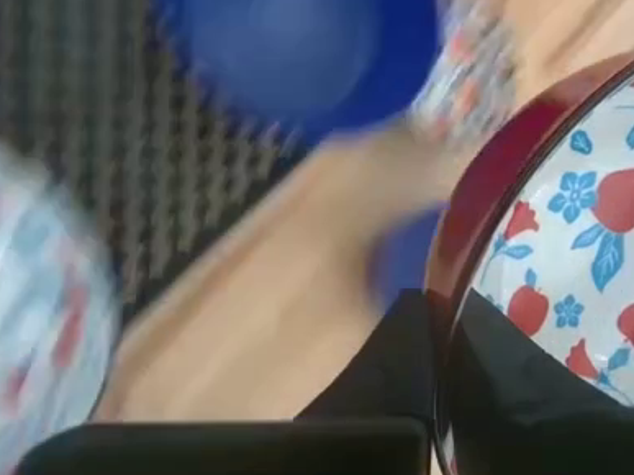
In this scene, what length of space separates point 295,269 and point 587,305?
0.273 m

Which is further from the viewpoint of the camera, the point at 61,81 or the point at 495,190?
the point at 61,81

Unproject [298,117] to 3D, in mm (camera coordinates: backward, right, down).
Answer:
(-247, -8, -56)

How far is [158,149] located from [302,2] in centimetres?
14.7

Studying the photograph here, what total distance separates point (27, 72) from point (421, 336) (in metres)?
0.291

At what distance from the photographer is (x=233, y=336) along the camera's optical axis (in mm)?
389

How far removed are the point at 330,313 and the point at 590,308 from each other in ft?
0.924

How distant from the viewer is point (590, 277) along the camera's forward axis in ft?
0.475

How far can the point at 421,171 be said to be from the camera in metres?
0.437

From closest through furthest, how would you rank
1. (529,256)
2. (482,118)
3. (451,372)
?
(451,372)
(529,256)
(482,118)

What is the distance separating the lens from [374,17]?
254 mm

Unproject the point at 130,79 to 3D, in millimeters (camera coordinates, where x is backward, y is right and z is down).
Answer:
(-323, -109, -93)

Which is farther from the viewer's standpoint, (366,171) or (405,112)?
(366,171)

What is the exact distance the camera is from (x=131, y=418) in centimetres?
36.8

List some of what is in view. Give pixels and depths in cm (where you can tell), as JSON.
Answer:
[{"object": "blue bowl", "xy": [295, 12], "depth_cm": 24.8}, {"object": "dark mesh rack", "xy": [58, 118]}]

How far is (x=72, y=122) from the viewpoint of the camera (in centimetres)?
31.1

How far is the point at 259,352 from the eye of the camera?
397mm

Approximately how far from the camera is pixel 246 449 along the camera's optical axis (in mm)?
35
